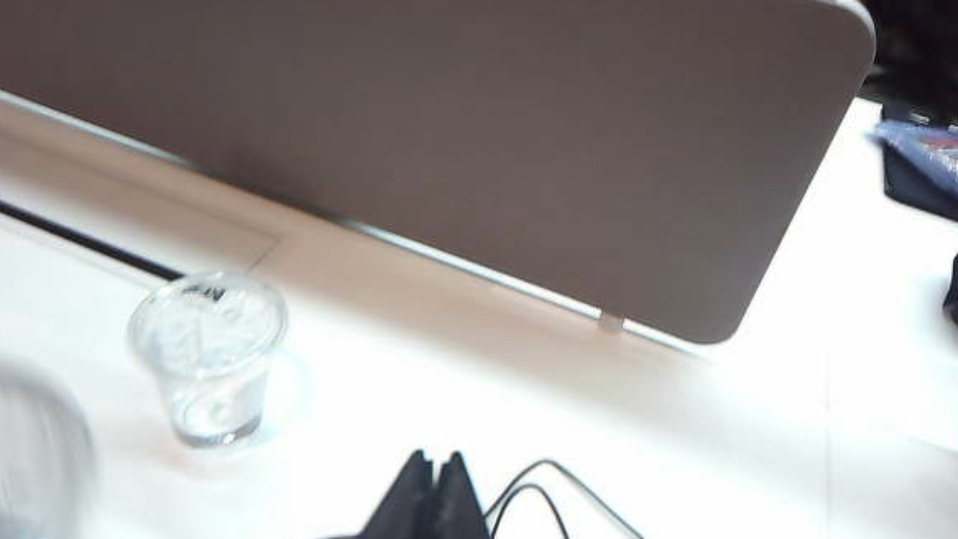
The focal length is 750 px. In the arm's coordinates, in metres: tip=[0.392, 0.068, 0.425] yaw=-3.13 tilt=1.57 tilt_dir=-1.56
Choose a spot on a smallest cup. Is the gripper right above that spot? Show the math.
Smallest cup: pixel (209, 359)
Spot straight below the gripper: below the picture
Offset right in the picture ≈ -0.133 m
Offset up in the picture ≈ 0.278 m
Picture right, in the arm's axes = (cos(yaw), sin(yaw)) = (cos(-3.13), sin(-3.13)) = (-1.000, -0.012)
Picture up, in the arm's axes = (-sin(yaw), cos(yaw)) = (0.012, -1.000)
Move = offset right × picture right + offset up × picture up = -0.133 × (-1.000, -0.012) + 0.278 × (0.012, -1.000) = (0.136, -0.276) m
Goal = tip + move = (0.392, 0.068) + (0.136, -0.276) = (0.528, -0.208) m
Distance to move = √(0.136² + (-0.276)²) = 0.308 m
Lined up (within 0.02 m)? 0.308 ≥ 0.02, so no
